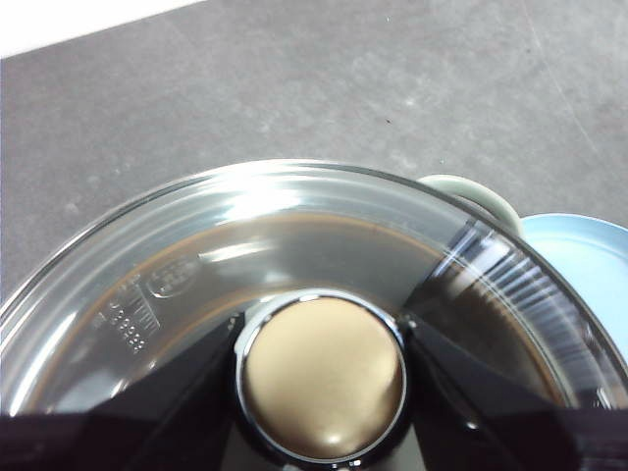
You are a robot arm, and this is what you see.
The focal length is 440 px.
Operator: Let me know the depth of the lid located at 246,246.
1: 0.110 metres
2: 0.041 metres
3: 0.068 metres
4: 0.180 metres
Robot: 4
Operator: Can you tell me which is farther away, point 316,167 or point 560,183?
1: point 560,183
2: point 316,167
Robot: 1
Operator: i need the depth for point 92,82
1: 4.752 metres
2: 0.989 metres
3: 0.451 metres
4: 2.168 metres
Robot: 3
